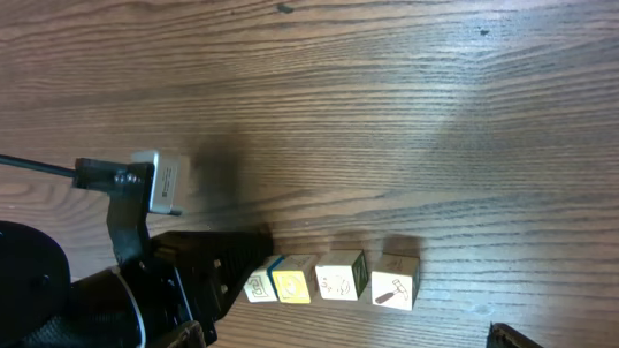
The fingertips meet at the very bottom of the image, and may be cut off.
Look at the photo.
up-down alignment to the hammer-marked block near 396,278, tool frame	Down 87 mm.
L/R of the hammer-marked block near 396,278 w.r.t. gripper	Right.
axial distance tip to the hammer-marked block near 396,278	151 mm.
